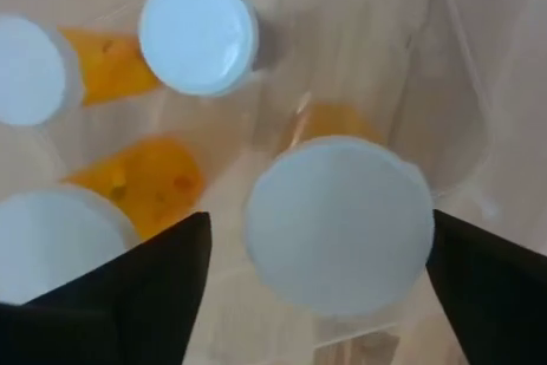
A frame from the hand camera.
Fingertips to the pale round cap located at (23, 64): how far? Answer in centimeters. 8.2 cm away.
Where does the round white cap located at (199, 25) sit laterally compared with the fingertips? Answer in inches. 1.0 in to the left, approximately.
